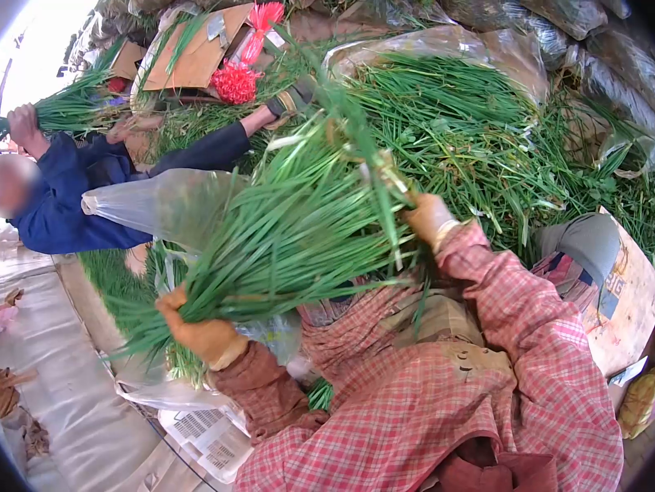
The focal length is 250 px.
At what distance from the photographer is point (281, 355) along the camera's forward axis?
2.145ft

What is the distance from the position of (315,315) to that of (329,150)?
252 mm

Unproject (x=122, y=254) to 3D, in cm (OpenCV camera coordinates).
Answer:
(-136.5, 5.4, 126.5)

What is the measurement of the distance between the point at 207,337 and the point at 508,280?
1.213 feet

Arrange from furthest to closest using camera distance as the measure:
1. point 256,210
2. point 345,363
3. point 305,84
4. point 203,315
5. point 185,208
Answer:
point 305,84
point 185,208
point 345,363
point 256,210
point 203,315

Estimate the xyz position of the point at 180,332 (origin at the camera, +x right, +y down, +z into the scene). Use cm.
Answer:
(-17.9, 10.5, 25.5)

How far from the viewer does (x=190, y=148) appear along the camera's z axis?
56.3cm

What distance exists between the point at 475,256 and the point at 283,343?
534mm

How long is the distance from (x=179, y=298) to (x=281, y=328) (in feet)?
1.277

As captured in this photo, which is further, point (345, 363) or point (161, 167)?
point (161, 167)

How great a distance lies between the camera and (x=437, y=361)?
0.233 meters

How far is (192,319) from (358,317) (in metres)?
0.232

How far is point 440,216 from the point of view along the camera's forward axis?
0.329 metres

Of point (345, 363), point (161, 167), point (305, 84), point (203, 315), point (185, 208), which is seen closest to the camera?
point (203, 315)

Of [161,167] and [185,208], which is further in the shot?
[161,167]

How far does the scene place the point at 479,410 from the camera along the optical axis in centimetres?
15.0

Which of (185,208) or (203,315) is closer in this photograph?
(203,315)

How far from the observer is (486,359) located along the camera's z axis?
0.675ft

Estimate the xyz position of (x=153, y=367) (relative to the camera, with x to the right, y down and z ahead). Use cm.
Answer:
(-45.4, 31.4, 48.4)

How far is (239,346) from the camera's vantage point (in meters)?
0.277

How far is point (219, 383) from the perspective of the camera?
0.255 meters

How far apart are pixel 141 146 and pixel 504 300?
1.757m

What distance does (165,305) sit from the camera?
0.857 ft
